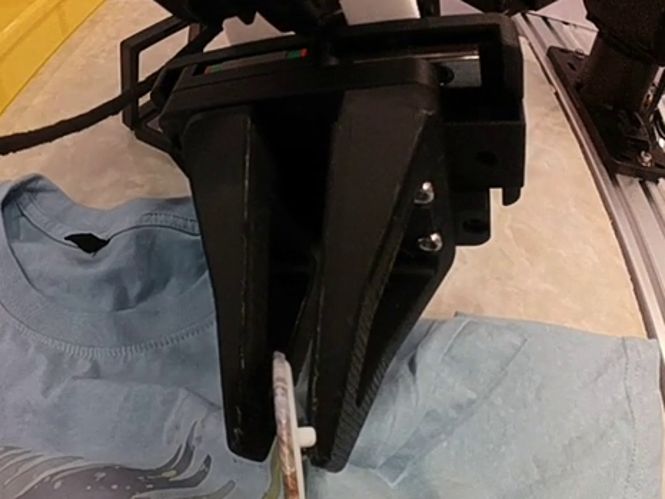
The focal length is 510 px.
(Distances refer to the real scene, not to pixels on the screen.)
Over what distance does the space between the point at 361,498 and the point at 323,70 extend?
143mm

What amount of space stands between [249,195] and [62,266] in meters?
0.18

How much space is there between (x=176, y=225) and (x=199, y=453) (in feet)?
0.39

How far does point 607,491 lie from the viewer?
183 millimetres

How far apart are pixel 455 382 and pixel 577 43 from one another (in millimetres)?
488

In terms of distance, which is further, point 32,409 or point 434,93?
point 32,409

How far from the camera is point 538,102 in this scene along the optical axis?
0.40 m

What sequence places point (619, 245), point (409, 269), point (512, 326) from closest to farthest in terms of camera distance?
point (409, 269), point (512, 326), point (619, 245)

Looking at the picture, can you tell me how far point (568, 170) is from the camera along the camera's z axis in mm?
339

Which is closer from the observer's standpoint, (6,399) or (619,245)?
(6,399)

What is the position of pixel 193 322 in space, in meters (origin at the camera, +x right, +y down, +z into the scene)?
(-0.062, 0.033, 0.220)

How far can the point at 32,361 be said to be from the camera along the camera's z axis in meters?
0.20

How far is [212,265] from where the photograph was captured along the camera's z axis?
0.338ft

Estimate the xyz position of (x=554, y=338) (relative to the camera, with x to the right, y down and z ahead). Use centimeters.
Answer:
(11.3, 4.3, 23.7)

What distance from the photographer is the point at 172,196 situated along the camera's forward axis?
0.28m

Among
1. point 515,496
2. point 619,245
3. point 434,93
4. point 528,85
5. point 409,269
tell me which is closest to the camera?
point 434,93

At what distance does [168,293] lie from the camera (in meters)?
0.23

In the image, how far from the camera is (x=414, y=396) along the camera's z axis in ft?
0.65

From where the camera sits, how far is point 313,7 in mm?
106

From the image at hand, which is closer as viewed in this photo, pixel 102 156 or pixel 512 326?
pixel 512 326

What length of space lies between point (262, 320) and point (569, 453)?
17.0cm

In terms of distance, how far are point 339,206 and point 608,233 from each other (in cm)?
26.9

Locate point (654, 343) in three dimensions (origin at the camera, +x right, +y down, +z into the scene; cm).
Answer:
(17.8, 4.9, 23.7)
